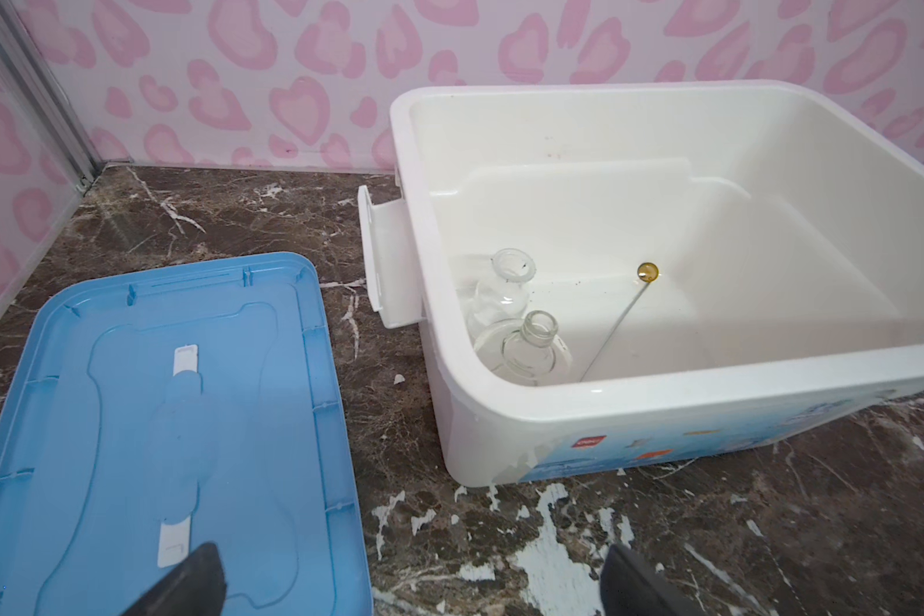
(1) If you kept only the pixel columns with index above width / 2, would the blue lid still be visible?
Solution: no
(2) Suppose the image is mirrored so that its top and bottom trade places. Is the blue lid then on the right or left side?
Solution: left
